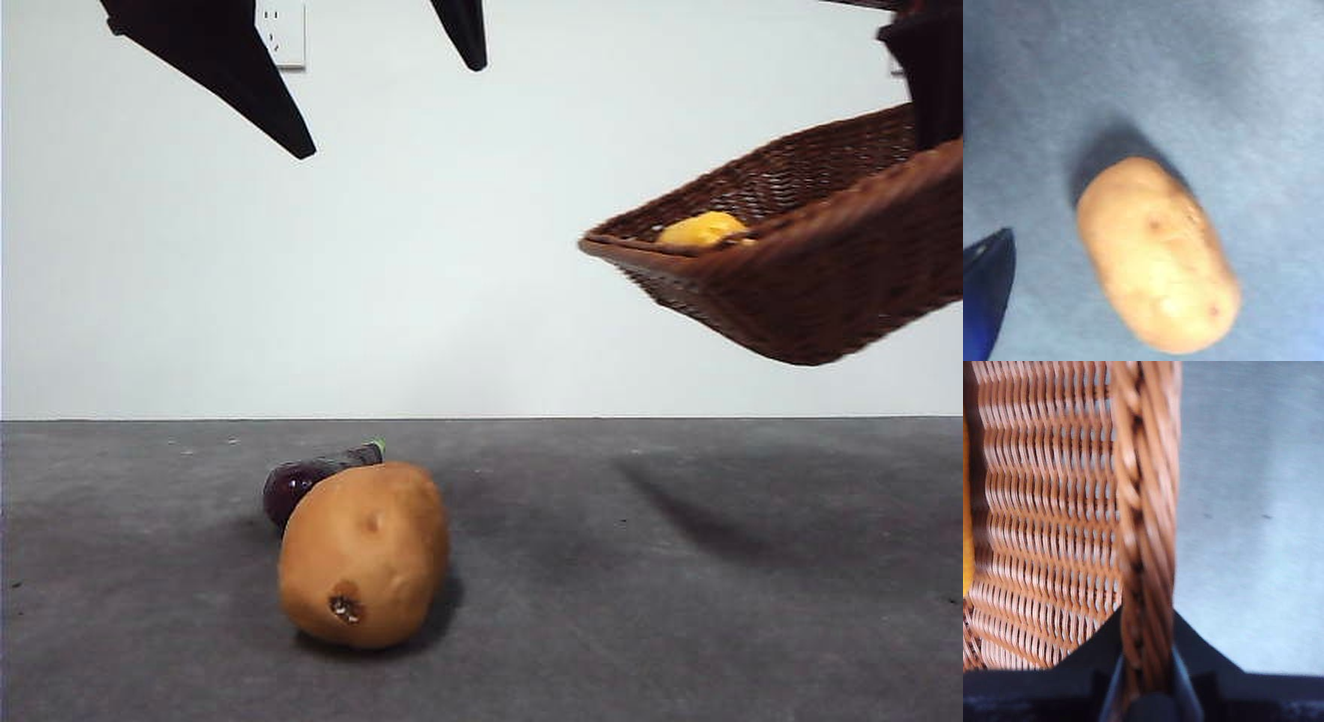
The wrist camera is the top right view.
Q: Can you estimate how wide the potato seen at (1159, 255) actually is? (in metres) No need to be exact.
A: 0.05m
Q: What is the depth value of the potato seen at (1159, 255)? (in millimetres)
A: 261mm
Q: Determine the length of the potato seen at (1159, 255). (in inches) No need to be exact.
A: 4in
